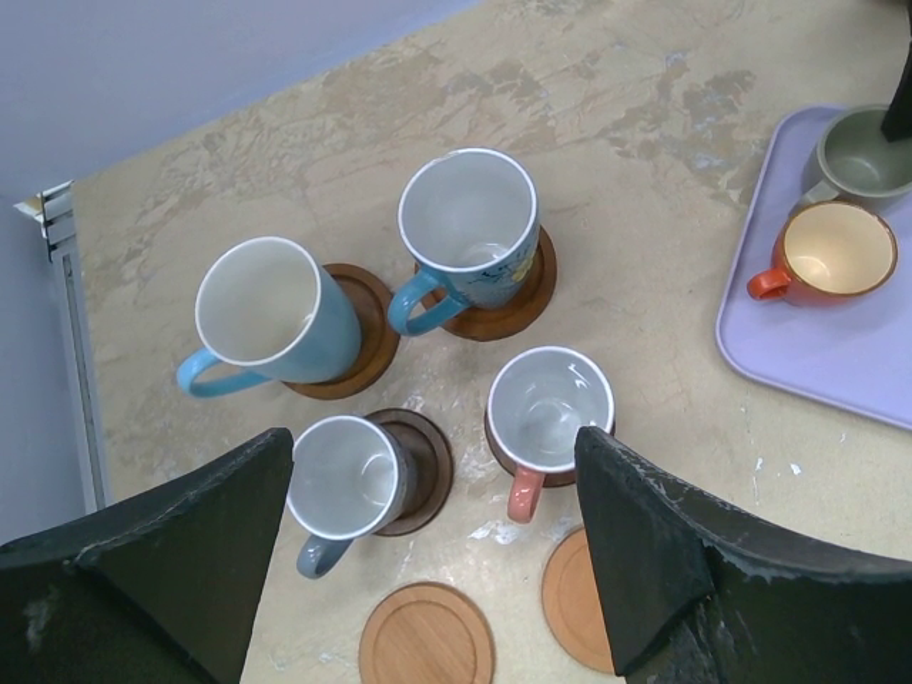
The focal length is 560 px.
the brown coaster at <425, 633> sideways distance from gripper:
1.7 cm to the left
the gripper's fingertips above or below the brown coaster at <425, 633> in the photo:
above
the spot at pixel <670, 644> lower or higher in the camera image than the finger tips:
lower
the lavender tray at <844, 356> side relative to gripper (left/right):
right
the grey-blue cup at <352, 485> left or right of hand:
left
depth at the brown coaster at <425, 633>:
36.4 cm
